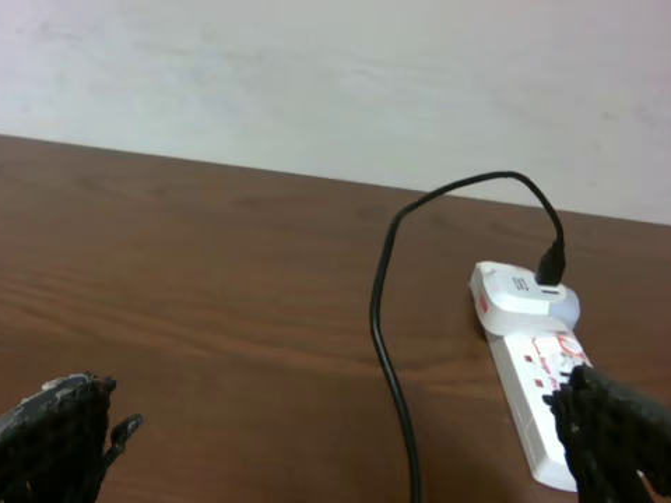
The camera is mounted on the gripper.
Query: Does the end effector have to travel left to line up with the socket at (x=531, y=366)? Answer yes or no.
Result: No.
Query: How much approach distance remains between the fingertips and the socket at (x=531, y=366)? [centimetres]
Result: Around 18.1cm forward.
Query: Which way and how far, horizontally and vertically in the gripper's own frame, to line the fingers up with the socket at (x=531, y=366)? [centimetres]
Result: It's 14.3cm right and 13.3cm down in the gripper's frame.
